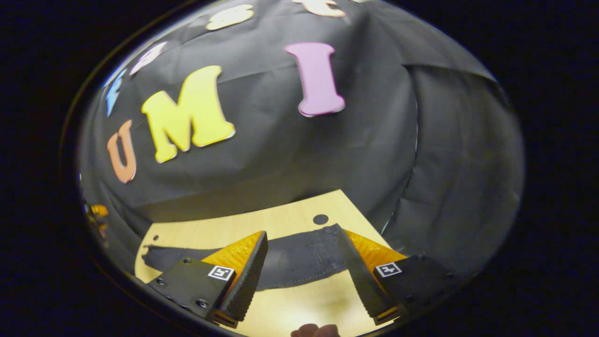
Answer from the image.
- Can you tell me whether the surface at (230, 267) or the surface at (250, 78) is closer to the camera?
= surface at (230, 267)
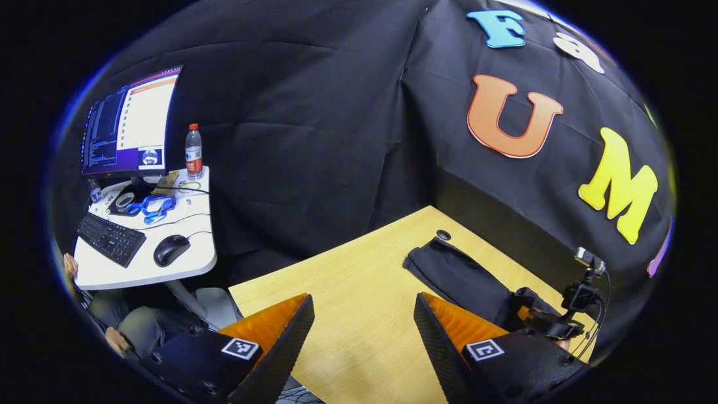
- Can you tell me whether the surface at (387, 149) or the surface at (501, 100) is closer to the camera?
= surface at (501, 100)
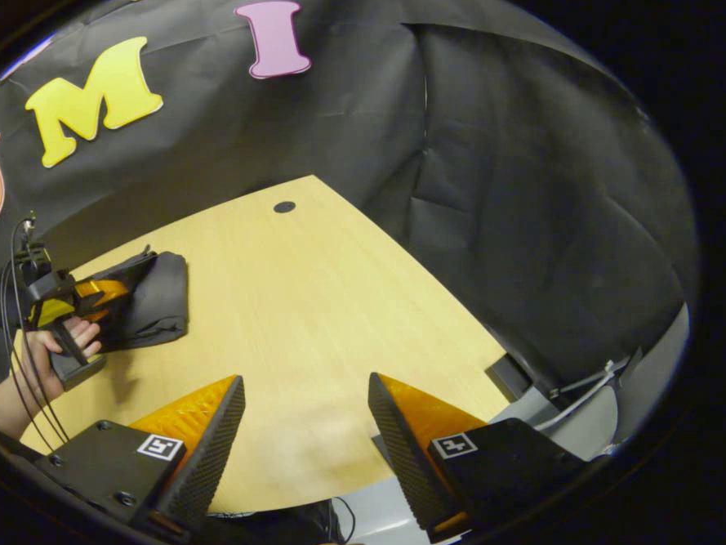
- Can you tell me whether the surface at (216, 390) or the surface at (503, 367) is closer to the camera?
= surface at (216, 390)
